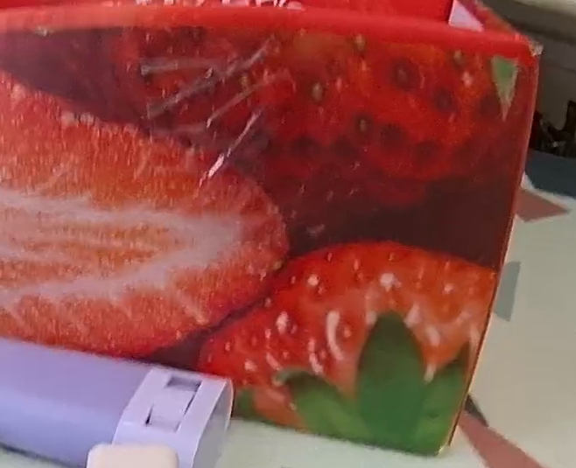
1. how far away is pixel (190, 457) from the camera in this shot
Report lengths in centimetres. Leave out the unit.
16.3
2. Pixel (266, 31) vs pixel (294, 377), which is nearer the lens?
pixel (266, 31)
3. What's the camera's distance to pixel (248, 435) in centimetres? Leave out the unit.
20.2
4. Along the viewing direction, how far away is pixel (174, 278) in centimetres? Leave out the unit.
18.8
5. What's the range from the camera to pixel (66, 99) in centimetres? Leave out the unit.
16.9
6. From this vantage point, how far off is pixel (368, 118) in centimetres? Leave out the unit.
15.8
